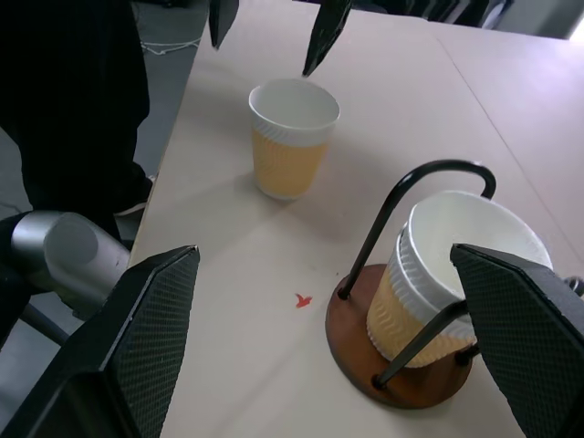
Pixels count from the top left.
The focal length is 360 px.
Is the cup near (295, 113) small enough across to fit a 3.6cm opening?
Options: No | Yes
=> No
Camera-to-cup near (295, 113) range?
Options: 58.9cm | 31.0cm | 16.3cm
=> 31.0cm
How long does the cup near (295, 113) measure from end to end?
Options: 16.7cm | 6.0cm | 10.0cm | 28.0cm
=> 10.0cm
